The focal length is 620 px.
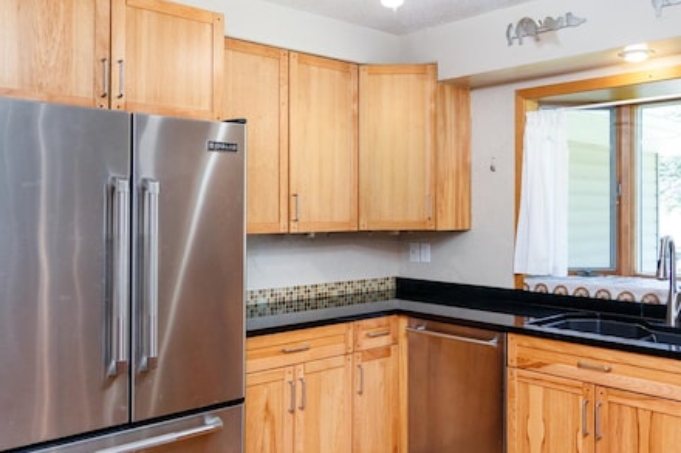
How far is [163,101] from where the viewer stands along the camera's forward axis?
99.5 inches

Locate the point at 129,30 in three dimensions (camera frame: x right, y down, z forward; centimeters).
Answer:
(-80, -75, 247)

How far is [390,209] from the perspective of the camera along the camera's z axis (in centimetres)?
352

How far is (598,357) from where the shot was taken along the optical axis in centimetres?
248

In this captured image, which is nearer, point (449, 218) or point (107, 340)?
point (107, 340)

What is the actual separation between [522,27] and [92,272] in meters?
2.27

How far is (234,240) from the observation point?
2.46 meters

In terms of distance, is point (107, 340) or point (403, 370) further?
point (403, 370)

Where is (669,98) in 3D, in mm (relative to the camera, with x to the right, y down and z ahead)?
(1686, -660, 3050)

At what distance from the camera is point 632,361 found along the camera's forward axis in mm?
2370

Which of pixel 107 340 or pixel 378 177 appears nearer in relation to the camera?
pixel 107 340

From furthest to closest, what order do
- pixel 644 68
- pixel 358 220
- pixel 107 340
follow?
pixel 358 220, pixel 644 68, pixel 107 340

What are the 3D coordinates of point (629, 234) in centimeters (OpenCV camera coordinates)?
(155, 4, 319)

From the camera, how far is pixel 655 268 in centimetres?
311

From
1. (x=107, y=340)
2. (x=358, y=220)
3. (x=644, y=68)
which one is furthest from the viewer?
(x=358, y=220)

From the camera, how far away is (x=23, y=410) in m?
2.01

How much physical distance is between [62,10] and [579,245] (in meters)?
2.67

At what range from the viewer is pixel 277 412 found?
9.51 feet

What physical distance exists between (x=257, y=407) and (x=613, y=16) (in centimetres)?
240

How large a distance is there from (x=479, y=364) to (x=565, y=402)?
1.55ft

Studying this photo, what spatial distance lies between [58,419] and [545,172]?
8.35ft

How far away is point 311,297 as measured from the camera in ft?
12.0

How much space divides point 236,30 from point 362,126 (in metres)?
0.85
